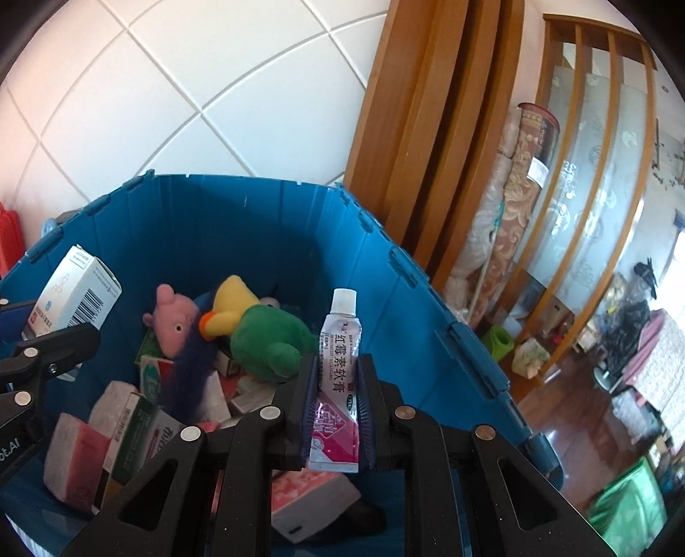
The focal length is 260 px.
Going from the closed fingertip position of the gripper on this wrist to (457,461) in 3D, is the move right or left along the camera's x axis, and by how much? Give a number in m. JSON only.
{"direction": "right", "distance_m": 0.032}

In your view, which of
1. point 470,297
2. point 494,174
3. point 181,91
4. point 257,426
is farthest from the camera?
point 470,297

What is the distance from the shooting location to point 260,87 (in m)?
0.520

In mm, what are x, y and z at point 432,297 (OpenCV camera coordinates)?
(75, 3, 203)

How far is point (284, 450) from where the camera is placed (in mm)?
63

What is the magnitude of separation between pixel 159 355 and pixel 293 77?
723 mm

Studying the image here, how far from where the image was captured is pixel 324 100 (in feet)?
1.968

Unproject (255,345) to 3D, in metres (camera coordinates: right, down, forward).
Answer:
(-0.099, 0.063, 0.302)

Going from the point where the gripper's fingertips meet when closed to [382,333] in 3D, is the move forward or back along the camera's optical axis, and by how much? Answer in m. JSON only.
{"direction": "forward", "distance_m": 0.134}

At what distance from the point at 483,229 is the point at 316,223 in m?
0.666

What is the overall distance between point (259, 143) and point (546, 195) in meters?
1.141

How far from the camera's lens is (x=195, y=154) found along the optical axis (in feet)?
1.862

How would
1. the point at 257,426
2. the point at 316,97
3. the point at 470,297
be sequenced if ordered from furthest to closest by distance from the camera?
the point at 470,297 > the point at 316,97 > the point at 257,426

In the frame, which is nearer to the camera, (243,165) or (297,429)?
(297,429)

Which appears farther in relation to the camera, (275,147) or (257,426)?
(275,147)

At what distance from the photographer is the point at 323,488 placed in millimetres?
199

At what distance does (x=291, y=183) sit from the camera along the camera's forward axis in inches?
19.22

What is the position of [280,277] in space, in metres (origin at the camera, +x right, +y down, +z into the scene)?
(-0.129, -0.035, 0.580)

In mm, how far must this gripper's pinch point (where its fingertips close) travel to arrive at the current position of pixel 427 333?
99

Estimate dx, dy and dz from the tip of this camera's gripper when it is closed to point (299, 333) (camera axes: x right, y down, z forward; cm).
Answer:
(-5.2, 1.6, 20.9)

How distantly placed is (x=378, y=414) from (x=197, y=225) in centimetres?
53.3

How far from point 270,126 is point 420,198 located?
1.607 ft

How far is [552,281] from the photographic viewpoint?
0.874m

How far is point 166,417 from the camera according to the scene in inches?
8.11

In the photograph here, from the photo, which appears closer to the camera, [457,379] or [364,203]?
[457,379]

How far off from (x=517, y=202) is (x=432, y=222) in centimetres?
41.9

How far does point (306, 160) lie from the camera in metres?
0.694
